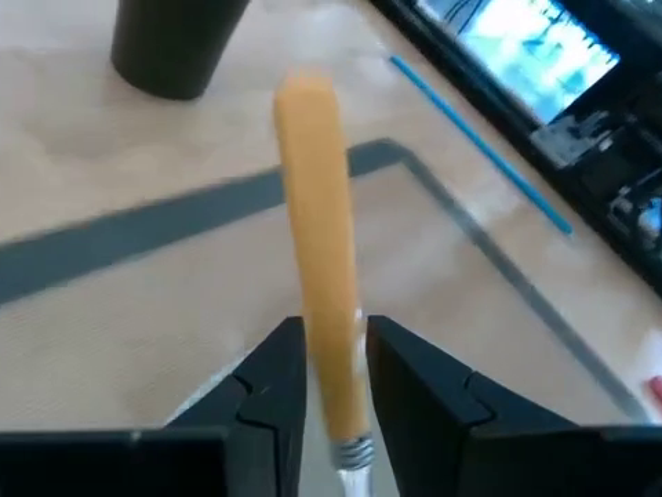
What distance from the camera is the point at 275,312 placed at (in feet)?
0.690

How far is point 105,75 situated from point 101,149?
60 millimetres

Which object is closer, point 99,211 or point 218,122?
point 99,211

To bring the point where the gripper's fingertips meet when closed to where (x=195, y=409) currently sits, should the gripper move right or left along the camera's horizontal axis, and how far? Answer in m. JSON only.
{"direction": "left", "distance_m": 0.020}

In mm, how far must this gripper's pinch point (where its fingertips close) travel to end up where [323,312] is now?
5

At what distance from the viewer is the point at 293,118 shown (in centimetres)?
11.2

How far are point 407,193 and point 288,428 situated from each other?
0.288 m

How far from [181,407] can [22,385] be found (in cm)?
5.3

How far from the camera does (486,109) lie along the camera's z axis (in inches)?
21.01

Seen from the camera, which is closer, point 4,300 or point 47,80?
point 4,300

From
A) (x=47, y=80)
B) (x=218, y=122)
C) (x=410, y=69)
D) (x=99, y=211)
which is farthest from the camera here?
(x=410, y=69)

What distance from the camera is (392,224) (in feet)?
1.007

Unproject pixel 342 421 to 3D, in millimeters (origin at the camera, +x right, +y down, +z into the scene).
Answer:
(3, 44, 113)

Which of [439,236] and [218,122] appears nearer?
[218,122]

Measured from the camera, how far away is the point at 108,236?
0.185m

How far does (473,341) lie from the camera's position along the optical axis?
28.0cm

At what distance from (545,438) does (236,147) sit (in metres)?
0.249

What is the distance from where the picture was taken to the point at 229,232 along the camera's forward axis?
22.4cm

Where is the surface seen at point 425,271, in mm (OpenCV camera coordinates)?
(60, 15, 296)

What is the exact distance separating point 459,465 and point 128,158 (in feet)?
0.687

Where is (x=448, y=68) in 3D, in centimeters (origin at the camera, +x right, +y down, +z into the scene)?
(13.9, -21.4, 54.6)

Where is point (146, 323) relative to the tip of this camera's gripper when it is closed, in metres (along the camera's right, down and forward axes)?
(-0.074, 0.010, 0.062)

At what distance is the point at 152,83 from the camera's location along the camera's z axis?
248mm

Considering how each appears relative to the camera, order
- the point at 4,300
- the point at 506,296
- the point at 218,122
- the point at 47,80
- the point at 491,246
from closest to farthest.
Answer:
the point at 4,300, the point at 47,80, the point at 218,122, the point at 506,296, the point at 491,246

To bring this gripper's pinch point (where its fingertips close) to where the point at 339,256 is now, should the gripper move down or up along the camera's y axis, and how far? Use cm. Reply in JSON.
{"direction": "up", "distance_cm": 1.8}

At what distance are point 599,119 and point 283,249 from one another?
21.92 inches

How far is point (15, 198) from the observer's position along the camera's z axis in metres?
0.172
